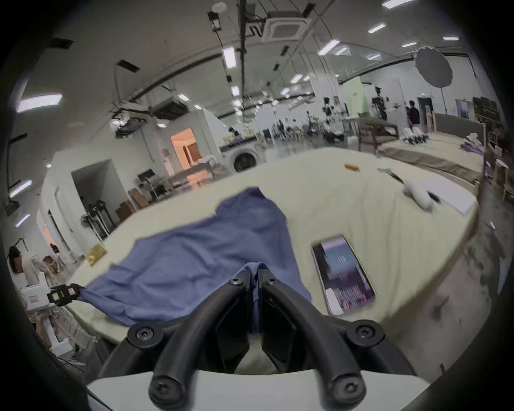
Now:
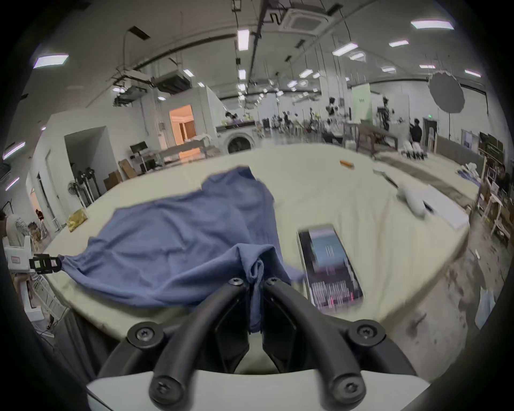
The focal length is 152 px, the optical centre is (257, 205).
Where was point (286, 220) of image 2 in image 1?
[299, 236]
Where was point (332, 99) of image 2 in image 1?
[326, 99]
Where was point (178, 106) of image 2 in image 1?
[179, 131]
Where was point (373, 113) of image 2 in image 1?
[368, 104]
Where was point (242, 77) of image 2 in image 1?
[236, 93]
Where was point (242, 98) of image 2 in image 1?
[239, 113]
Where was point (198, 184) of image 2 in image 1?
[212, 210]
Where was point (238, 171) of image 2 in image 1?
[248, 192]
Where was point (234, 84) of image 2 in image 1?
[229, 101]
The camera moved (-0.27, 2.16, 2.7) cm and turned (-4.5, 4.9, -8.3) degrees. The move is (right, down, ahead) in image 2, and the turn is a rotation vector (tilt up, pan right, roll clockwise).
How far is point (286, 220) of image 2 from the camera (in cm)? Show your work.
Same point in image 1: (299, 236)
Lens distortion: small
Corrected for the turn = (299, 236) rotated by (4.5, -4.9, 8.3) degrees = (281, 228)
Disparity in y = 228 - 220 = 8 px, too small to triangulate
Depth: about 31.7 cm
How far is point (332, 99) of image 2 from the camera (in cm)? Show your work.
Same point in image 1: (326, 99)
Lens distortion: too large to triangulate
Depth: about 373.9 cm
